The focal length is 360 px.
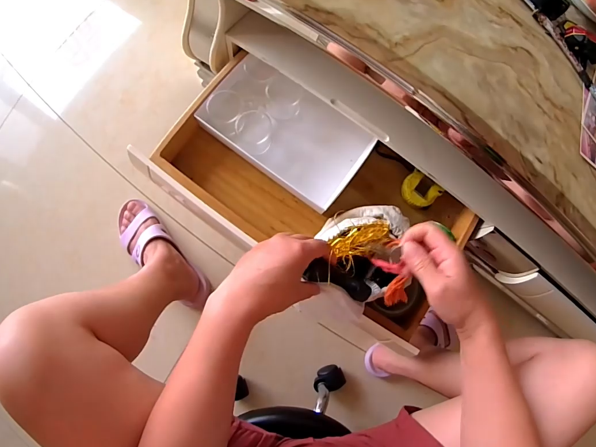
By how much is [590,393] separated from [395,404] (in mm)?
455

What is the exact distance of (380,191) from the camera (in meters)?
0.594

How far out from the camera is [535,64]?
1.003ft

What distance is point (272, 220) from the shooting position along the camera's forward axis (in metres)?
0.570

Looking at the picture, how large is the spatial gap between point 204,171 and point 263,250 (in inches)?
11.00

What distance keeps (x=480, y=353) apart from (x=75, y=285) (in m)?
0.785

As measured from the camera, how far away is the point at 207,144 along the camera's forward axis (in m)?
0.585

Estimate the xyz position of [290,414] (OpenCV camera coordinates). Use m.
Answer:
(-0.022, 0.318, 0.532)

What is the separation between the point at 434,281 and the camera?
330 millimetres

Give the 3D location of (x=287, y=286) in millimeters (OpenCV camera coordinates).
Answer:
(-11, 61, 346)

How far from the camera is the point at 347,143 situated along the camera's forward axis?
606 mm

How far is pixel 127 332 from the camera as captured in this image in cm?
40.4

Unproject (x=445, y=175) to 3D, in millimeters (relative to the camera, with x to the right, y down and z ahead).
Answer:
(230, -75, 519)

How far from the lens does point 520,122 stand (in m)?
0.293

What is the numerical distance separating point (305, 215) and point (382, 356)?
31.5 cm

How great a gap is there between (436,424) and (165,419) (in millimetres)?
339

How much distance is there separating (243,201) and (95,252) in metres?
0.384

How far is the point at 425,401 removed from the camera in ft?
2.137
